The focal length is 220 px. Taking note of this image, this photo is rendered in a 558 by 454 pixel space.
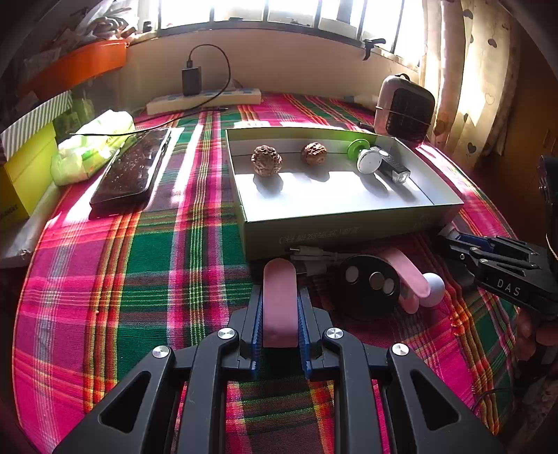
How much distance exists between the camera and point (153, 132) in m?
0.25

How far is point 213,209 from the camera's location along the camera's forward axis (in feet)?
0.57

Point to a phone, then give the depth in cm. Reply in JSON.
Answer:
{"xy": [134, 171], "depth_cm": 18.7}

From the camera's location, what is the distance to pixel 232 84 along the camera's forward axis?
39.2 centimetres

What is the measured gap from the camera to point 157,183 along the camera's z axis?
19.2 cm

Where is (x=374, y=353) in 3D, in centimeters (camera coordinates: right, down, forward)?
(3.6, 4.4, 6.7)

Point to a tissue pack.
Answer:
(92, 148)

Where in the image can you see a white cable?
[310,258]

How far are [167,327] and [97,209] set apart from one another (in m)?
0.15

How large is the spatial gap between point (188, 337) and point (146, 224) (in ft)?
0.34

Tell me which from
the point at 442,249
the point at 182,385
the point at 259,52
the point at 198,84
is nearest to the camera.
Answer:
the point at 182,385

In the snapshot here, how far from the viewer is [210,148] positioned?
0.24 m

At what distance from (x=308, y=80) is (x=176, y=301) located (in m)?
0.63

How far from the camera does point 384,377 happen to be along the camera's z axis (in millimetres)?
59

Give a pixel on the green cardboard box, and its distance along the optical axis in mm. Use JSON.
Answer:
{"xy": [335, 231], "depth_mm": 141}

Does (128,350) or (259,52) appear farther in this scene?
(259,52)

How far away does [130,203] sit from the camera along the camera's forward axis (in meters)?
0.17

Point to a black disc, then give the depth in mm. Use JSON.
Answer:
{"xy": [370, 283], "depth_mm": 116}

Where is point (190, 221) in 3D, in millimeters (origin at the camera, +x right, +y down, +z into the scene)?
(-71, -13, 164)

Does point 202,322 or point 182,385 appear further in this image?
point 202,322

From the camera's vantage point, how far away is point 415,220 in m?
0.16

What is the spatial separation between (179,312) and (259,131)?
7.62 inches
